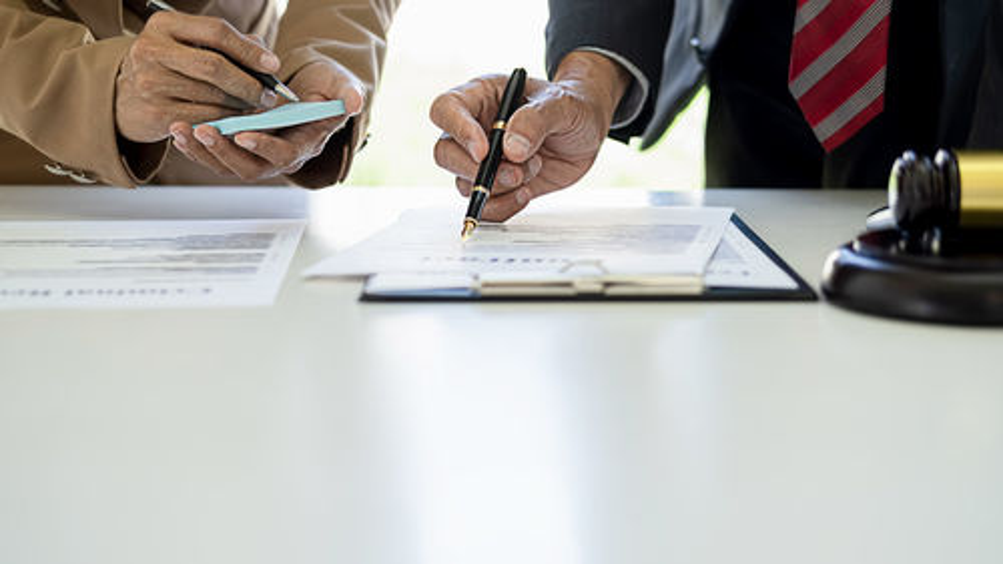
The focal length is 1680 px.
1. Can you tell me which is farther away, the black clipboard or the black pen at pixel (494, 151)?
The black pen
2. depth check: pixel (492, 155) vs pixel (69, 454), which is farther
Pixel (492, 155)
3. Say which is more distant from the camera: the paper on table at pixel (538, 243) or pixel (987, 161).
The paper on table at pixel (538, 243)
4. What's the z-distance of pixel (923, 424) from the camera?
About 0.707 m
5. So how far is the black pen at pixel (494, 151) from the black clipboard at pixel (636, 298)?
About 0.189 m
